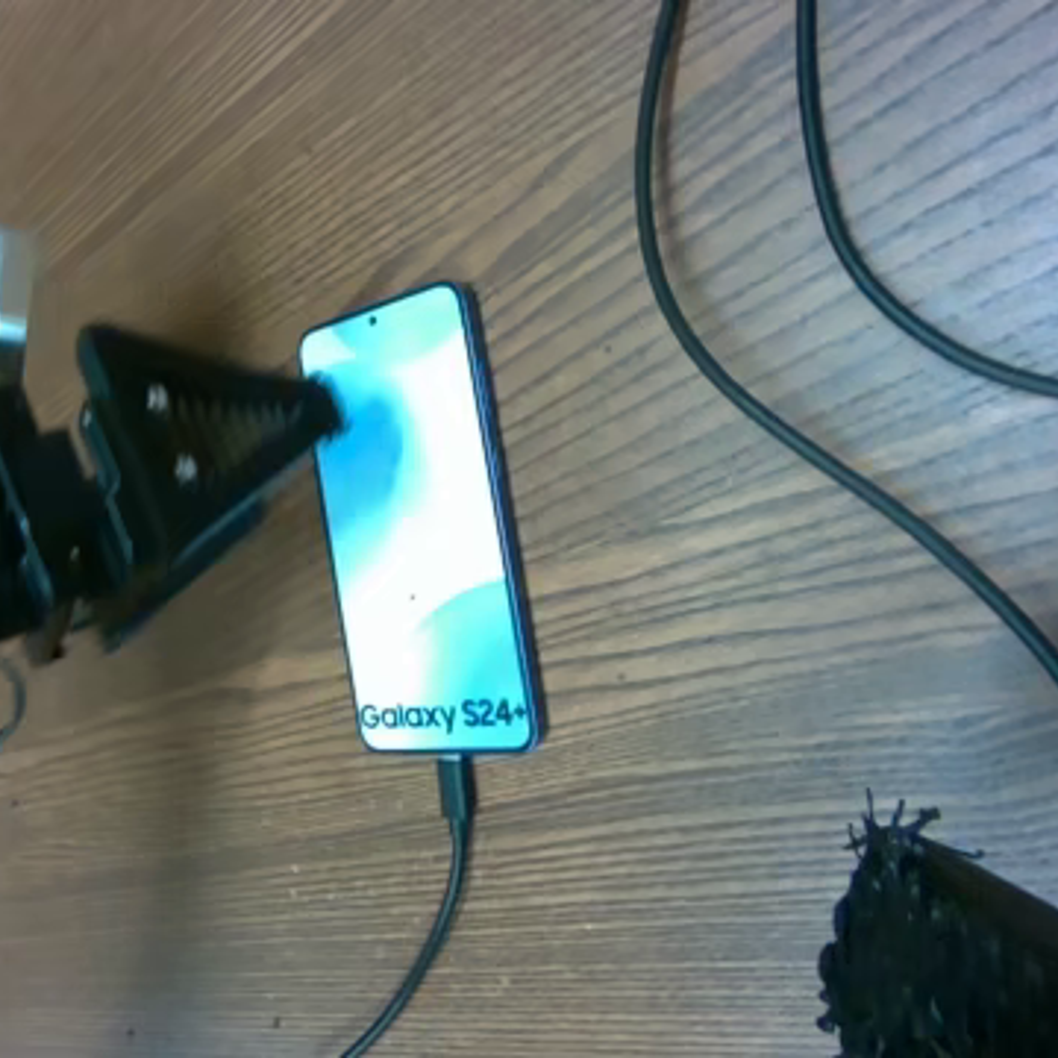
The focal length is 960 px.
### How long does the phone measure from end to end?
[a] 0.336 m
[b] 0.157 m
b

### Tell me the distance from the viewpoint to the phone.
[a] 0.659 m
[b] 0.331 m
b

